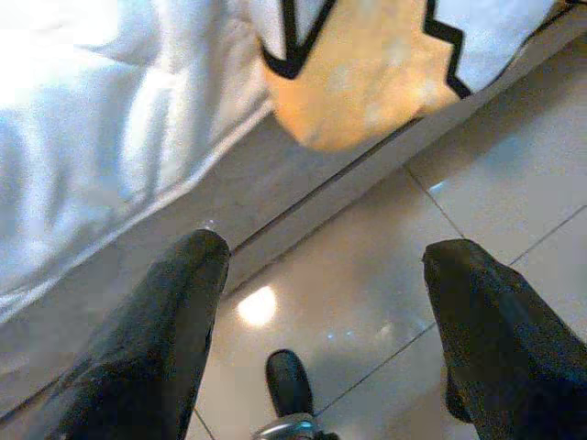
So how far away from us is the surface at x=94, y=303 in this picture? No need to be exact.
I'd estimate 25cm.
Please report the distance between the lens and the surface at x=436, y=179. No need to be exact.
Depth: 70cm.
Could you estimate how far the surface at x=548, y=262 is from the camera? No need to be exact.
Close to 68cm.
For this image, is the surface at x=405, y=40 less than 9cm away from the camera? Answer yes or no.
No.
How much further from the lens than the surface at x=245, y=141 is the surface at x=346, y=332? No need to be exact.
48cm.
